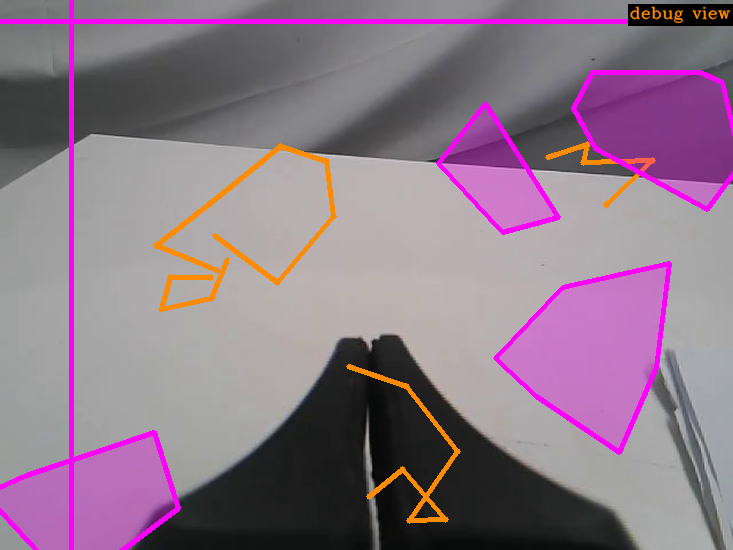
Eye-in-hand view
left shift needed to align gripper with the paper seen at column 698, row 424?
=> no
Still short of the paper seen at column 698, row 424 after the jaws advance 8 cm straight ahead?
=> yes
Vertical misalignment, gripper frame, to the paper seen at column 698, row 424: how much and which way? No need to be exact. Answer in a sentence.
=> The up/down offset of the paper seen at column 698, row 424 from the tool axis, in the gripper frame, is 14 cm down.
